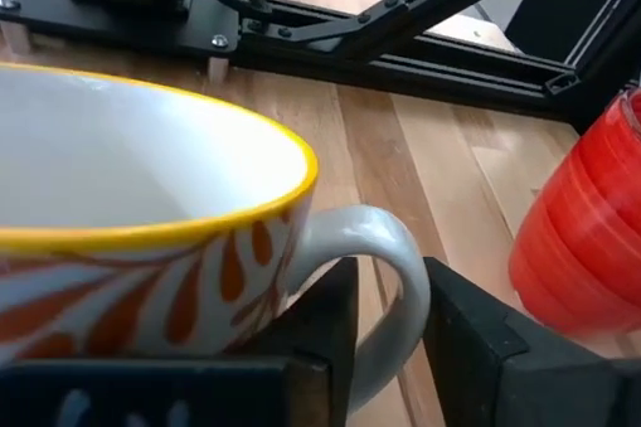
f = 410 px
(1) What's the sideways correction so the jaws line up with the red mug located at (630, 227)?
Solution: 9.2 centimeters right
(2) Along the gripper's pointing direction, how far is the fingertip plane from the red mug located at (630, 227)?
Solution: 4.3 centimeters
